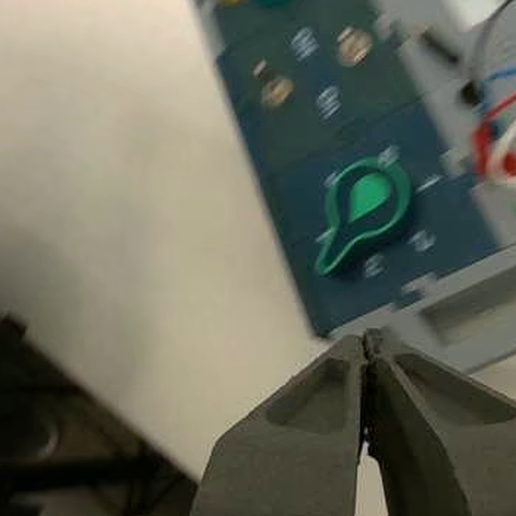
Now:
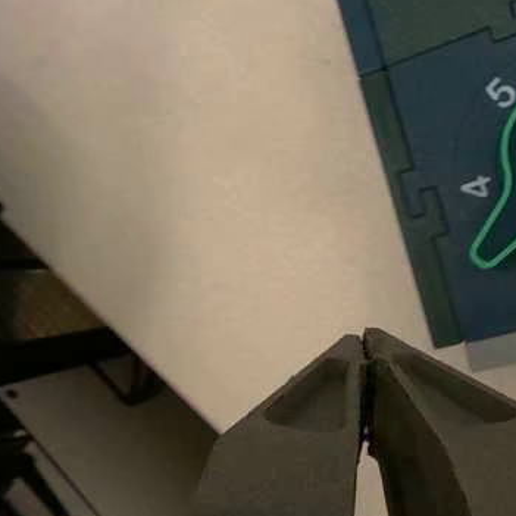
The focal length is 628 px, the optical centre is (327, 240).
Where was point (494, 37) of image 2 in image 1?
[329, 151]
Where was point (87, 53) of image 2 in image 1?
[92, 209]
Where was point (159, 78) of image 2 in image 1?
[142, 218]
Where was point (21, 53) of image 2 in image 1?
[44, 215]
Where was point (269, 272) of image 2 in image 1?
[223, 340]
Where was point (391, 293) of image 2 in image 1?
[307, 340]
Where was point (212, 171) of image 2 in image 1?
[180, 275]
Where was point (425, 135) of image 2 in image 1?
[295, 210]
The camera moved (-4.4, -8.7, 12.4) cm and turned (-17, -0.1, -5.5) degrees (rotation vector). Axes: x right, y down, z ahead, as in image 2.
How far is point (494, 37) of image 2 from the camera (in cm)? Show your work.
Match in image 1: (329, 151)
Lens distortion: small
Without the rotation = (329, 151) rotated by (17, 0.1, 5.5) degrees = (349, -53)
Parallax in x = 349 − 494 = -145 px
Pixels from centre = 349 − 327 = 22 px
Depth = (focal length × move right − pixels from centre × move ahead) / parallax = (628 × (-4.4) − 22 × 12.4) / (-145) = (-2763.2 − 272.8) / (-145) = -3036 / (-145) = 20.9 cm
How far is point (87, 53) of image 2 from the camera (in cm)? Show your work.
Match in image 1: (92, 209)
Lens distortion: small
Without the rotation = (92, 209) rotated by (17, 0.1, 5.5) degrees = (91, -11)
Parallax in y = -11 − 53 = -64 px
Pixels from centre = -11 − 240 = -251 px
Depth = (focal length × move down − pixels from centre × move ahead) / parallax = (628 × (-8.7) − (-251) × 12.4) / (-64) = (-5463.6 − (-3112.4)) / (-64) = -2351.2 / (-64) = 36.7 cm
